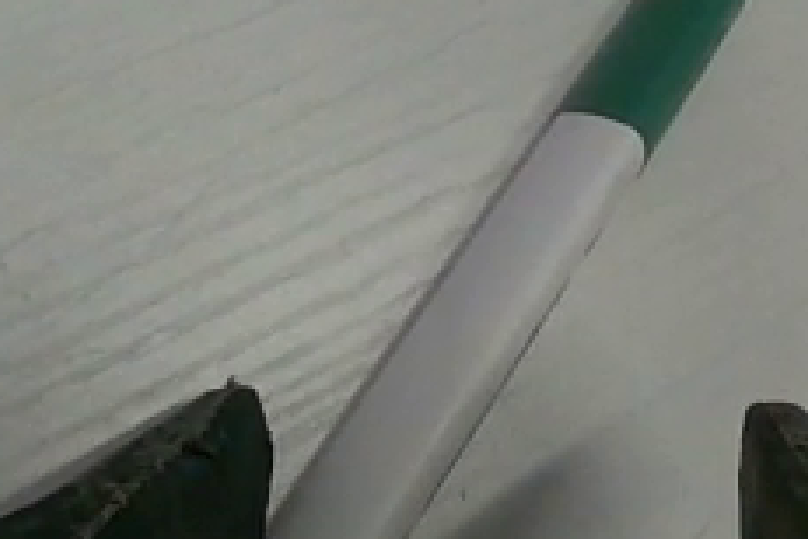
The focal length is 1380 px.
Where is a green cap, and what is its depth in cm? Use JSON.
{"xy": [652, 61], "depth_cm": 17.5}
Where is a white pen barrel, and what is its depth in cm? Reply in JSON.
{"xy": [341, 526], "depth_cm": 15.5}
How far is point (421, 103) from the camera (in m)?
0.169
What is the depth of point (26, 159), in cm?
14.8
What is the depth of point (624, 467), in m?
0.172
